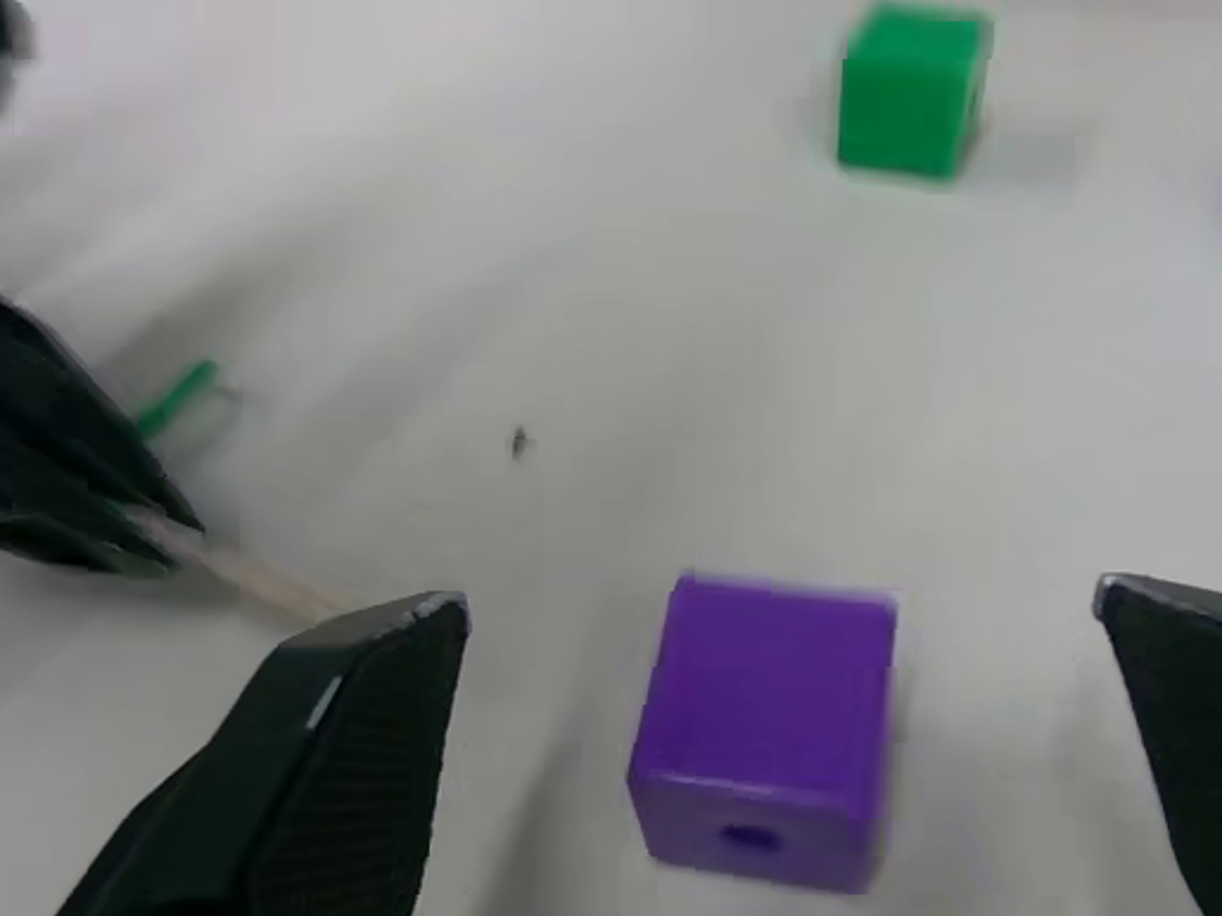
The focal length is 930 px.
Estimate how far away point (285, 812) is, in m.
0.061
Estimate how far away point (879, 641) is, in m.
0.109
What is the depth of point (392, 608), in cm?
9.5
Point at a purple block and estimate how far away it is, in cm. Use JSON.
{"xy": [762, 727], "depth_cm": 10.4}
